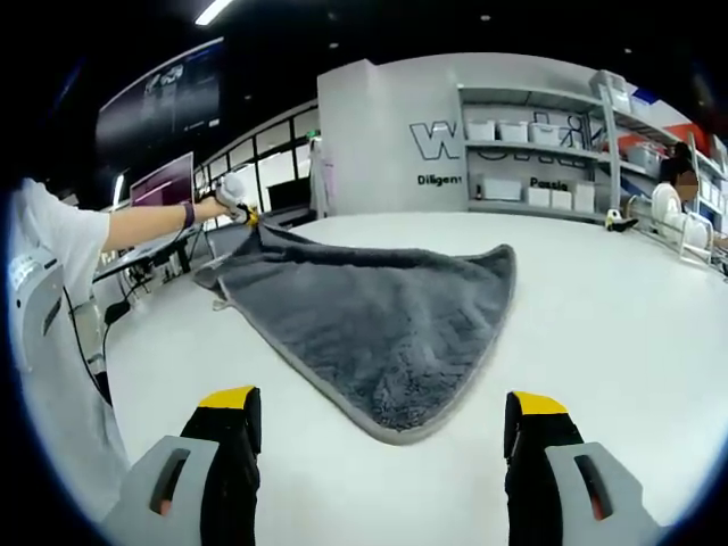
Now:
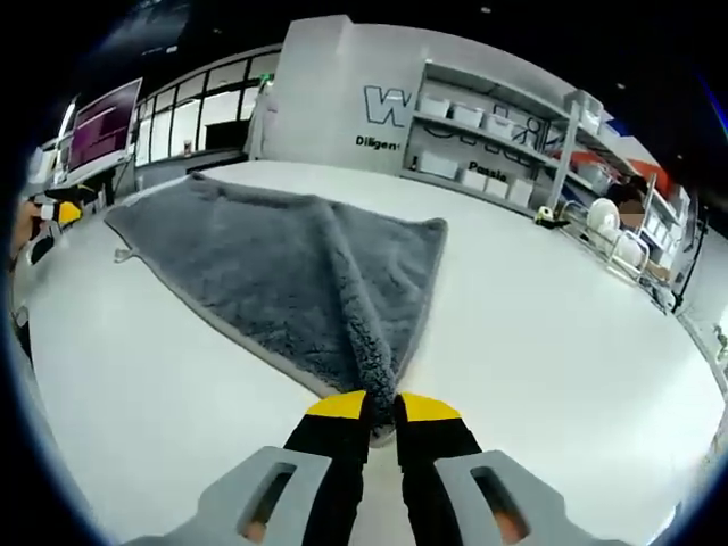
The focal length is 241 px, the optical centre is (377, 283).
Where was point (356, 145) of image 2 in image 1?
[419, 185]
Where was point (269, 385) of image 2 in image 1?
[407, 454]
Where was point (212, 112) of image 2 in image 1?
[269, 173]
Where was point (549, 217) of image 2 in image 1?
[619, 219]
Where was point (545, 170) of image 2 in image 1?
[600, 166]
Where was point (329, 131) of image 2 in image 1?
[389, 176]
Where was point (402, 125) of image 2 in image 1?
[457, 157]
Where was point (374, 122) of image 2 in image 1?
[430, 159]
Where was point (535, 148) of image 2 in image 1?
[583, 147]
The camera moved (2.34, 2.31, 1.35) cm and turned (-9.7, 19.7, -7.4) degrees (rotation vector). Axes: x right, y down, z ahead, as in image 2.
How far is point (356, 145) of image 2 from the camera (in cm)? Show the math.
Match in image 1: (419, 185)
Lens distortion: too large to triangulate
Depth by eye ~ 240.2 cm
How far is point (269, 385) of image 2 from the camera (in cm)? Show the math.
Match in image 1: (407, 454)
Lens distortion: too large to triangulate
Depth by eye ~ 11.5 cm
